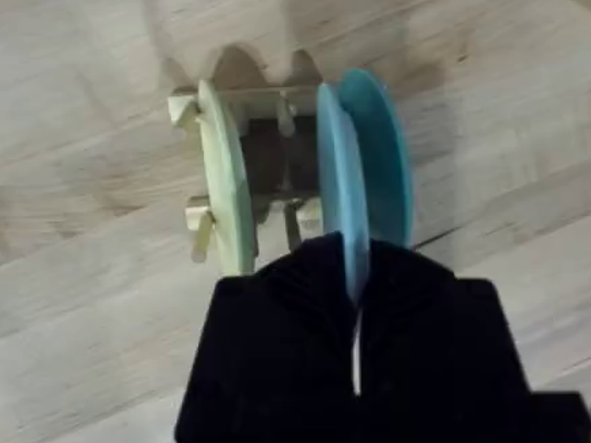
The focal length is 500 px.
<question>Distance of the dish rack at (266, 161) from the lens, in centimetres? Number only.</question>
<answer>32</answer>
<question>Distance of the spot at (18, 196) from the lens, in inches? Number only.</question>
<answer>12</answer>
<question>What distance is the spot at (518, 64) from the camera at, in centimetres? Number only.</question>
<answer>30</answer>
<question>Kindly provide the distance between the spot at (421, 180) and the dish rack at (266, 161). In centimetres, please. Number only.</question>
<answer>10</answer>
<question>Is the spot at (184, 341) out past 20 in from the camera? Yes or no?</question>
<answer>No</answer>
